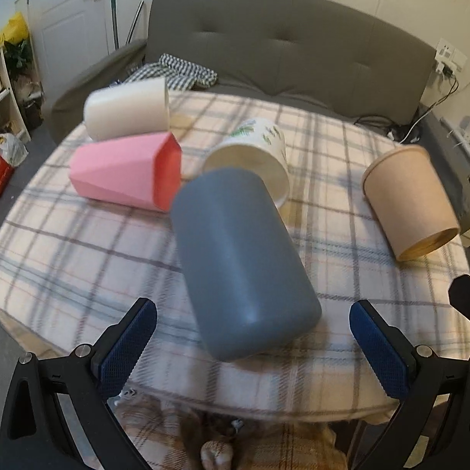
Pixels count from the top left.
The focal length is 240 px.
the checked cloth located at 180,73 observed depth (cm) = 73.6
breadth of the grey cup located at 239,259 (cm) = 6.4
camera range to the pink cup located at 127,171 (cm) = 15.4
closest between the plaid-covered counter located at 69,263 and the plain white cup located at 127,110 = plaid-covered counter
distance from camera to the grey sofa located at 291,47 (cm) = 64.4
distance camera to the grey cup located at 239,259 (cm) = 11.4
